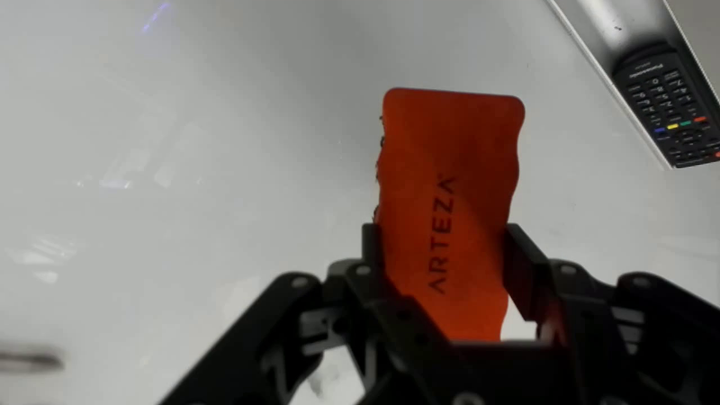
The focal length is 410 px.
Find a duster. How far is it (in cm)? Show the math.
Location: (447, 214)
Edges: (378, 209), (507, 219)
Apparent span = √((507 - 378)² + (219 - 209)²) = 129 px
Real span ≈ 5.0 cm
Depth = focal length × real span / apparent span = 410 × 5.0 / 129 = 15.9 cm
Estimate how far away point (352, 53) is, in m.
0.324
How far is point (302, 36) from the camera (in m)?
0.311
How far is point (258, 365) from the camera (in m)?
0.086
